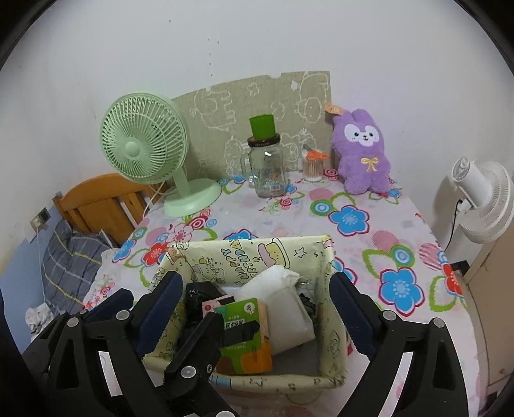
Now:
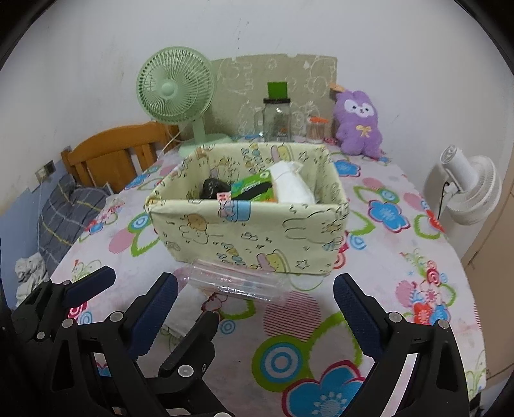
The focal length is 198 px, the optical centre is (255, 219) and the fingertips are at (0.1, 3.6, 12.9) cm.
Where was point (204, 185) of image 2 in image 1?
[187, 291]
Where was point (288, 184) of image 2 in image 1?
[282, 308]
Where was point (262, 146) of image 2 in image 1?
[246, 245]
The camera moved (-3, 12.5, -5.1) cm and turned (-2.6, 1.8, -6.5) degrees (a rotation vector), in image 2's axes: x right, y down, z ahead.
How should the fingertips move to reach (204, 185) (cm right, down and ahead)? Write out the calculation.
In image 1: (187, 291)
Lens distortion: too large to triangulate
Estimated depth ≈ 28.9 cm
Right of the camera ≈ -7.7 cm
Down from the camera ≈ -5.2 cm
Offset = (right, down, depth) − fingertips = (-7.7, -5.2, 28.9) − (0.1, 3.6, 12.9) = (-7.8, -8.8, 16.0) cm
If I closed now, would that point be between the fingertips? no
